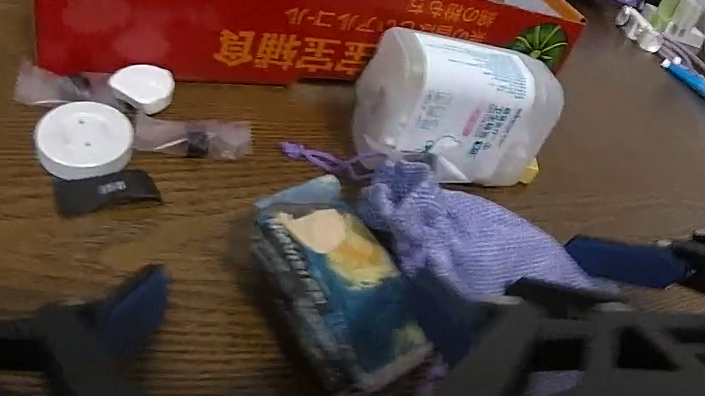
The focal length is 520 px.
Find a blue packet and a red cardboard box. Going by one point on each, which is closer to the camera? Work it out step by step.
Blue packet: at (337, 289), depth ≈ 14.7 cm
Red cardboard box: at (226, 20), depth ≈ 23.7 cm
Compare the depths: 14.7 < 23.7
Closer to the camera: blue packet
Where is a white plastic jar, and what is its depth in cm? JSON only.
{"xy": [454, 110], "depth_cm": 21.5}
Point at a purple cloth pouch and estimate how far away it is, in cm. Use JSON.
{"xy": [461, 234], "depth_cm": 18.6}
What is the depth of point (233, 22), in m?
0.239
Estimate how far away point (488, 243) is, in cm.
18.9
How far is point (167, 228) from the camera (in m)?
0.190
